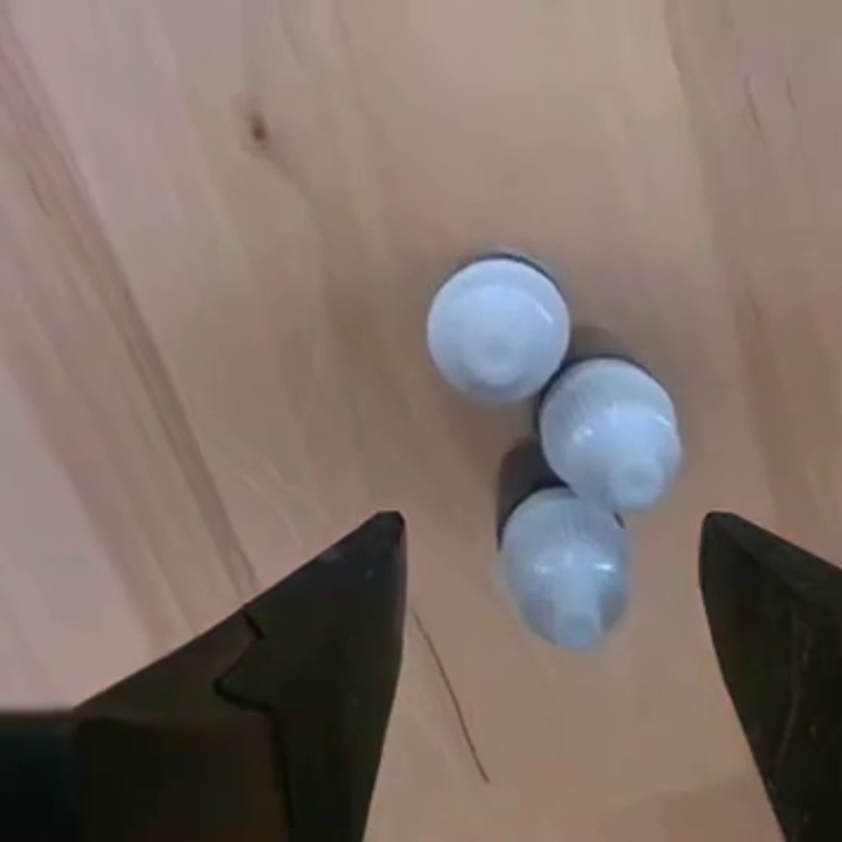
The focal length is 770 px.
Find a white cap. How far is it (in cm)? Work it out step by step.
Position in the image: (497, 313)
Endpoints: (442, 285), (553, 373)
Span in pixels = √((553 − 442)² + (373 − 285)²) = 142 px
True span ≈ 1.7 cm
Depth = focal length × true span / span in pixels = 770 × 1.7 / 142 = 9.2 cm
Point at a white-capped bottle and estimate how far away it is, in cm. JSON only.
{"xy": [565, 553], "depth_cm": 10.4}
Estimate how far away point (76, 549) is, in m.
0.136
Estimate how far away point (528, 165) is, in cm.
11.9
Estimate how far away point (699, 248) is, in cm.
12.3
